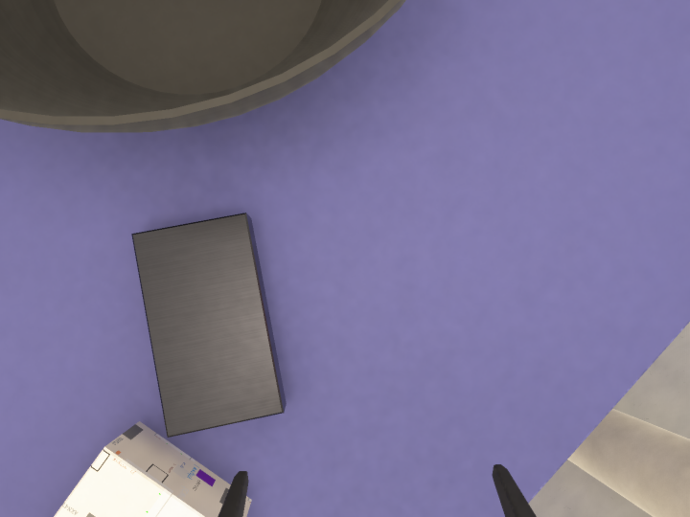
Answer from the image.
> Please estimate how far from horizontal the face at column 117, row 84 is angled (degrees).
58°
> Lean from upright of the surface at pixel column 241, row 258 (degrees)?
90°
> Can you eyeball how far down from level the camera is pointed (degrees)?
85°
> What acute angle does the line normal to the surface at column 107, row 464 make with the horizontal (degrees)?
90°
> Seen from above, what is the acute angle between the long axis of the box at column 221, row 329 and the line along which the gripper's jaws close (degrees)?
80°
